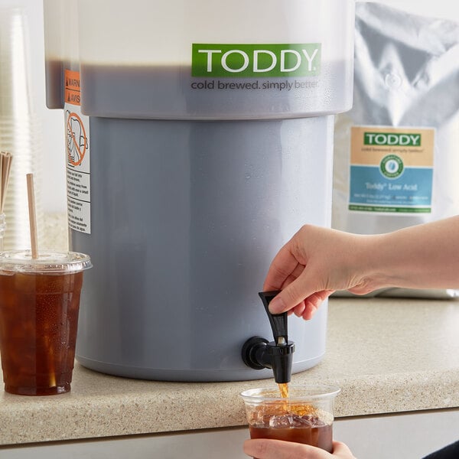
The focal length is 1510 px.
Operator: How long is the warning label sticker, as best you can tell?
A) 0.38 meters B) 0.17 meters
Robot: B
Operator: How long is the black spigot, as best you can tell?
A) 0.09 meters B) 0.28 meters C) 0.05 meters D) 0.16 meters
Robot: A
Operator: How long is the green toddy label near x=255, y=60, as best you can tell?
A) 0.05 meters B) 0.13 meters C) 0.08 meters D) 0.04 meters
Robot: B
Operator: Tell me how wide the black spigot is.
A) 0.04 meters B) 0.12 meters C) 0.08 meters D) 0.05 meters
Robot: D
